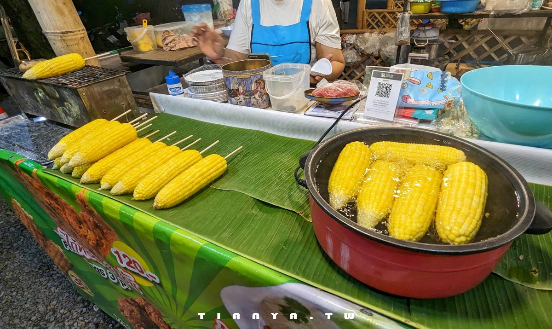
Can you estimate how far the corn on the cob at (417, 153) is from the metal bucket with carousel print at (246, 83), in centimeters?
About 55.3cm.
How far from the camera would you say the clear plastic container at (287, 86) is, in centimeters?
Approximately 93.3cm.
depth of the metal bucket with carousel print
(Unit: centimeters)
The depth is 97.0cm.
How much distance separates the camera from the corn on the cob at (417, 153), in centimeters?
The camera is 61.3cm from the corn on the cob at (417, 153).
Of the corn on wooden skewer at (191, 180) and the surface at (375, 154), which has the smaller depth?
Going with the surface at (375, 154).
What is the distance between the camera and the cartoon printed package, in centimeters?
About 81.6cm from the camera.
